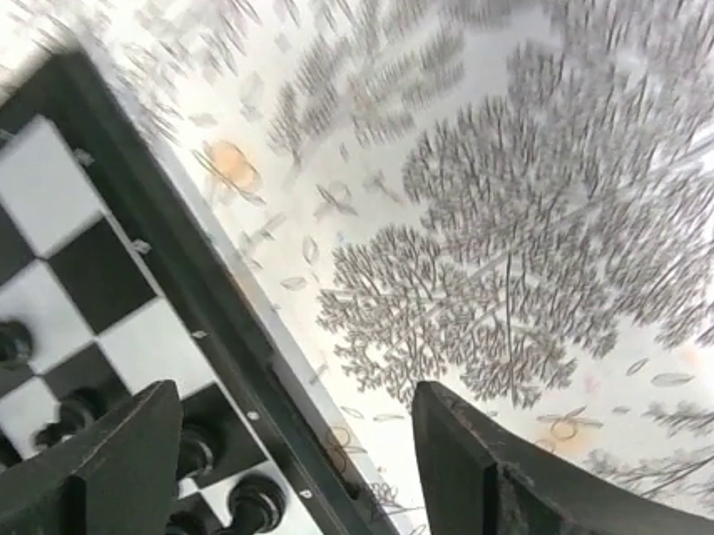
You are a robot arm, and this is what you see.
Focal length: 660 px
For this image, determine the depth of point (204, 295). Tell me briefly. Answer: Depth: 19.7 cm.
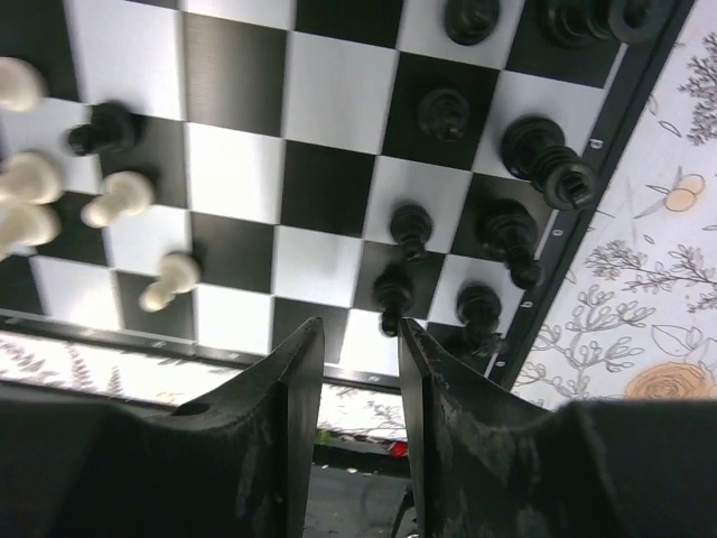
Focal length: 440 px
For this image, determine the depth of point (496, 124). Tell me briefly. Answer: Depth: 13.8 cm.
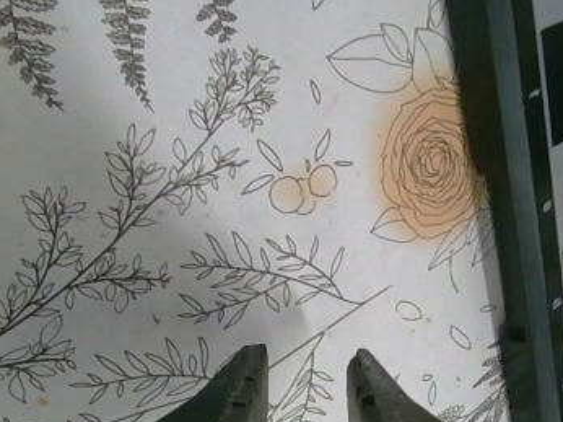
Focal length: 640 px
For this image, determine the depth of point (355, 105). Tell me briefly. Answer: Depth: 16.1 cm.
